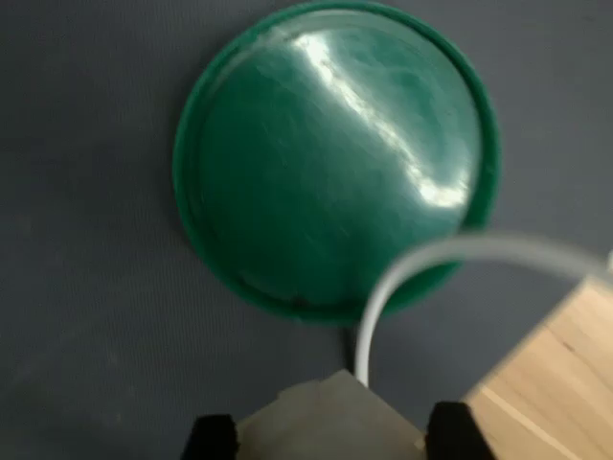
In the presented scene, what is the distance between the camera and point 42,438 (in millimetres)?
184

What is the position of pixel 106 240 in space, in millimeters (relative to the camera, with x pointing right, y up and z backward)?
(-57, -2, -165)

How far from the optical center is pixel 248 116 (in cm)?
15.3

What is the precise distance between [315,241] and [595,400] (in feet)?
0.361

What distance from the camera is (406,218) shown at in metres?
0.164

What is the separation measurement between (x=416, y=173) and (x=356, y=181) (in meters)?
0.016

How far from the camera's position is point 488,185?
16.1 cm

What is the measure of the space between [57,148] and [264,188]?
56 mm

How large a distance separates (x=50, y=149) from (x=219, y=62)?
2.03 inches

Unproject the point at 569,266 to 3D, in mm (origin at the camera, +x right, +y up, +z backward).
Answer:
(78, -11, -176)

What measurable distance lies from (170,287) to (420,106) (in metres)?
0.087

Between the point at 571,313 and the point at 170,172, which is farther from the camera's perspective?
the point at 571,313

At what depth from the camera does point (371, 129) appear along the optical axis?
0.511ft

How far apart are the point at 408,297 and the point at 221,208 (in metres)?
0.060

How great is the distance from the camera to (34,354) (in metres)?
0.174

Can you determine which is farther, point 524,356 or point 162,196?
point 524,356

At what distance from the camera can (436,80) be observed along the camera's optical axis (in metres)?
0.154

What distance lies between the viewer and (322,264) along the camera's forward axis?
16.7cm

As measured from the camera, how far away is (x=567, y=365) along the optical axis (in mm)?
188

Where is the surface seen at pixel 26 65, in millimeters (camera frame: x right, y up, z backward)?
(-72, 42, -150)
